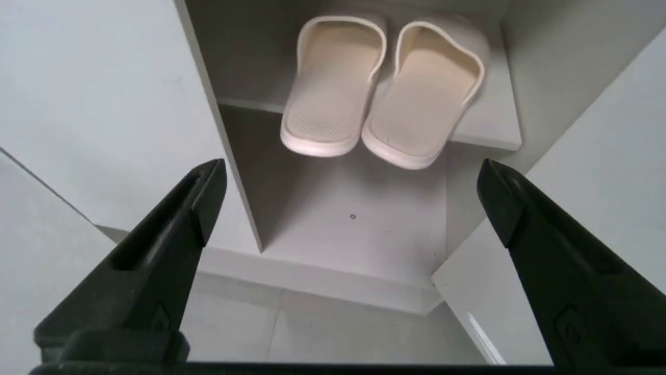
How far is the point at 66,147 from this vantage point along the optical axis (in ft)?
1.110

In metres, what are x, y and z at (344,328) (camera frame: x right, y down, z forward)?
(0.025, 0.248, 0.588)

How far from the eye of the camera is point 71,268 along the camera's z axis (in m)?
0.627

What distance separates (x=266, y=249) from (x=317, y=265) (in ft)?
0.256

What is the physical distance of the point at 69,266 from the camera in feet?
2.063

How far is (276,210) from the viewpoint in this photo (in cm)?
53.1

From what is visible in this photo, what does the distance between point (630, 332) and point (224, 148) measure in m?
0.281

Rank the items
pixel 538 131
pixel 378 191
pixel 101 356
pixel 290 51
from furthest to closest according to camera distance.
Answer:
pixel 378 191 → pixel 290 51 → pixel 538 131 → pixel 101 356

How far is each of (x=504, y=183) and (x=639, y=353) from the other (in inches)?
2.24

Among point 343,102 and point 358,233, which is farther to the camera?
point 358,233

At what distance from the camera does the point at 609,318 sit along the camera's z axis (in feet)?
0.220

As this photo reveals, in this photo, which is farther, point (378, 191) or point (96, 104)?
point (378, 191)

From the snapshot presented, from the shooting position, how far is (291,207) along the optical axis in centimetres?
53.4

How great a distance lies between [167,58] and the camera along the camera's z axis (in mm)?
224

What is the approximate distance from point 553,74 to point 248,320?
559 mm

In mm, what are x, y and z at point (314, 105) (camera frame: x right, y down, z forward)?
(-15, -76, 320)

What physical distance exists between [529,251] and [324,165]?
0.489m

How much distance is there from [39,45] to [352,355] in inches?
22.07

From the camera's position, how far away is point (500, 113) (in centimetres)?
32.1

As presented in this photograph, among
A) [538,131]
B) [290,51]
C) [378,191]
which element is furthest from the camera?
[378,191]

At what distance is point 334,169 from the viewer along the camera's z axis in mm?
572

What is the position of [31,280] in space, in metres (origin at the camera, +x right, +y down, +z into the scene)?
(-0.546, 0.173, 0.615)
